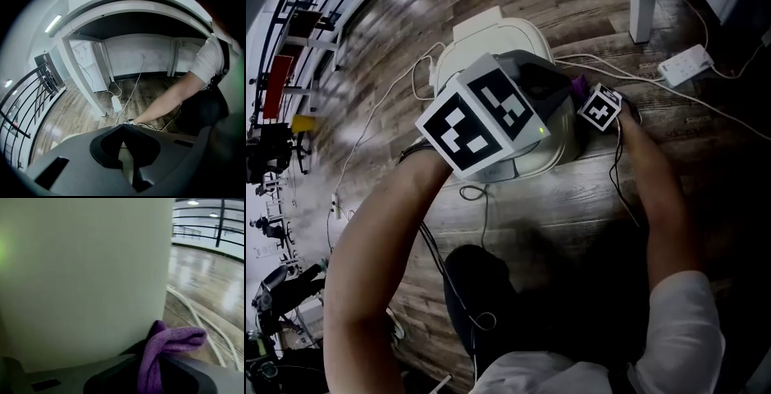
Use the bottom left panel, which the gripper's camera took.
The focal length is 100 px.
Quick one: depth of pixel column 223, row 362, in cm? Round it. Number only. 9
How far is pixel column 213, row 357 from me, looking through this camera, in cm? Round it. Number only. 10
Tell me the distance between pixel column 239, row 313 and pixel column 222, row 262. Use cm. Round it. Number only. 98
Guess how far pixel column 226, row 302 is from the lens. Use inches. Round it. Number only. 8
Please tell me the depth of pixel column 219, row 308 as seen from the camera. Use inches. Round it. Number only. 8
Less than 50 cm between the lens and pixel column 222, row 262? Nope.
